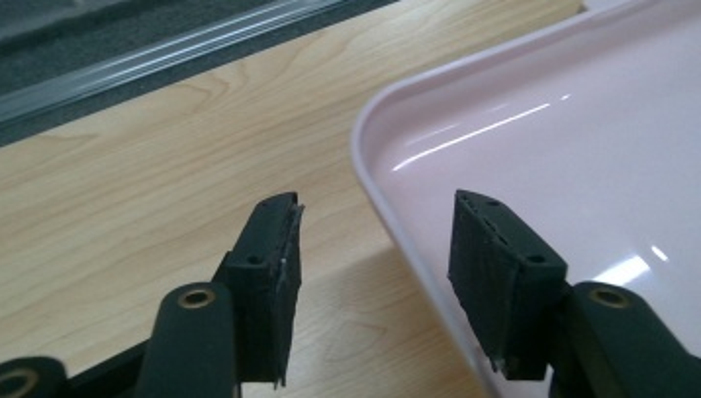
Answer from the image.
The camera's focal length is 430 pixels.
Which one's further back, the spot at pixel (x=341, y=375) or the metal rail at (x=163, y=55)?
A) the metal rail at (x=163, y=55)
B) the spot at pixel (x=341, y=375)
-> A
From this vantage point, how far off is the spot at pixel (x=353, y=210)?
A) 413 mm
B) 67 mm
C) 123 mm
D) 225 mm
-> D
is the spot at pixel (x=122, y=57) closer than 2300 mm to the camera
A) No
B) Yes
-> B
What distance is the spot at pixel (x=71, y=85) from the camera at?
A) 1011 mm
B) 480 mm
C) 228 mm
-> A
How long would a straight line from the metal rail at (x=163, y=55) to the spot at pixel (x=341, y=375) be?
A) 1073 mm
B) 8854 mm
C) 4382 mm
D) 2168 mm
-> A
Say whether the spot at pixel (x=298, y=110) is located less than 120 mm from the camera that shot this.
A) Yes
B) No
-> B
